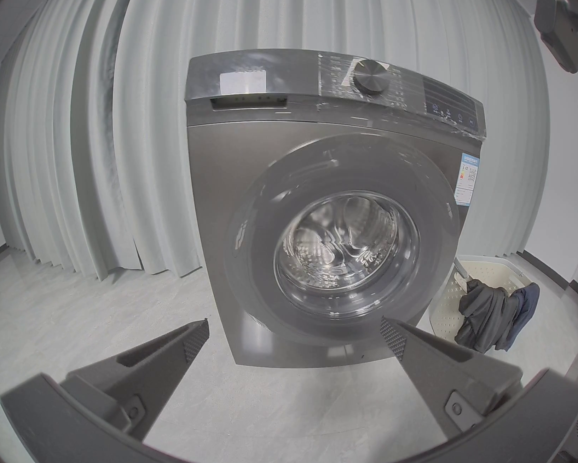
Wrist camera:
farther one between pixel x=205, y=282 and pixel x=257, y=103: Pixel x=205, y=282.
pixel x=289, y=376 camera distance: 524 mm.
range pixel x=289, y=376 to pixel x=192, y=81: 797 mm.
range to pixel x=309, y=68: 215 mm.
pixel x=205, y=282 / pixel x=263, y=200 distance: 858 mm.
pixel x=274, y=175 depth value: 258 mm.
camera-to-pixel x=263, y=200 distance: 274 mm.
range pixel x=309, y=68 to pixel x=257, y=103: 95 mm.
